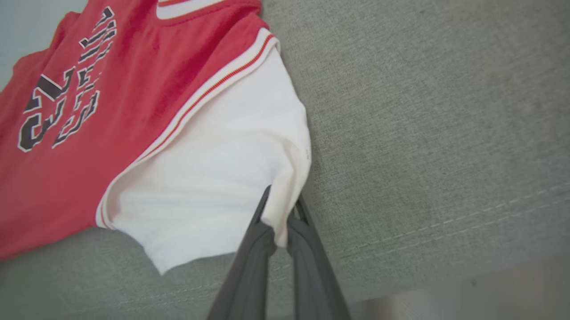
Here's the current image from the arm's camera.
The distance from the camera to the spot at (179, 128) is 14.3 centimeters.
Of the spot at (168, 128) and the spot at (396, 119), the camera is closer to the spot at (396, 119).
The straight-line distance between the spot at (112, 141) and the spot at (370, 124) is 17.7 centimeters.
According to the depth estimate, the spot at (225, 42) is 15.3 centimeters from the camera.
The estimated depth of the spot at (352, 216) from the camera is 12.1 centimeters.
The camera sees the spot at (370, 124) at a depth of 12.2 centimeters.
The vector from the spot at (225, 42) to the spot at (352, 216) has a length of 14.2 centimeters.
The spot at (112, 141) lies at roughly 15.9 centimeters from the camera.
